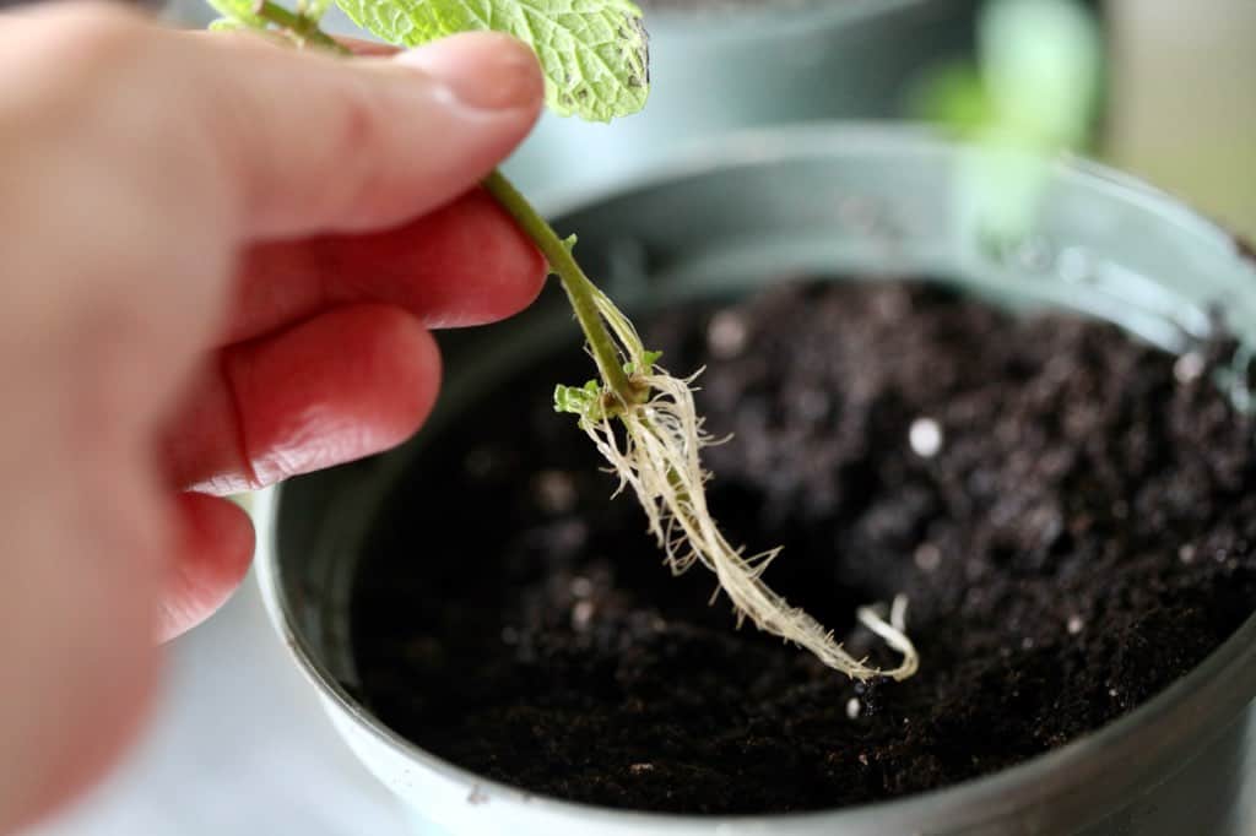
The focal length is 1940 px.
The distance between the lens and the point at [96, 55] is 21 centimetres.
The Euclidean distance from the green stem located at [569, 281] to the white root located at [693, 525] measures 5 centimetres.
In camera coordinates, the green stem located at [569, 281] has a depth of 25 centimetres.
By my estimate, the white root is 29 centimetres from the camera.
The segment joining the point at [1098, 397] and the point at [96, 55] has a length of 18 centimetres.
A straight line from the point at [1168, 220] to the point at [1088, 532] would be 5 centimetres long.
